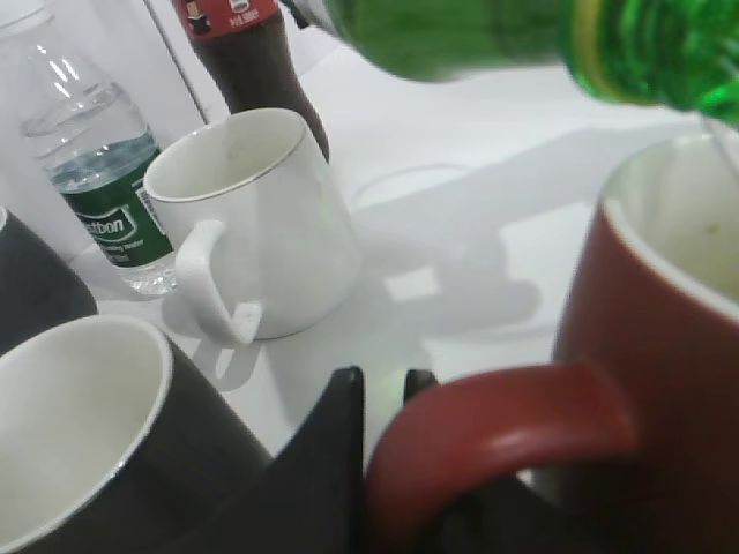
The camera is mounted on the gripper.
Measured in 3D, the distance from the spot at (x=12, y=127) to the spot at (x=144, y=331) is 264mm.
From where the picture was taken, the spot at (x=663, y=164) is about 92mm away.
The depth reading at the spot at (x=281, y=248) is 253mm.
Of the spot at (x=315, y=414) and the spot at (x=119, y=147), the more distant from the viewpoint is the spot at (x=119, y=147).
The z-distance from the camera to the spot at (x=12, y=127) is 360mm.
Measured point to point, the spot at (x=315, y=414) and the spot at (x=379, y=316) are 179mm apart.
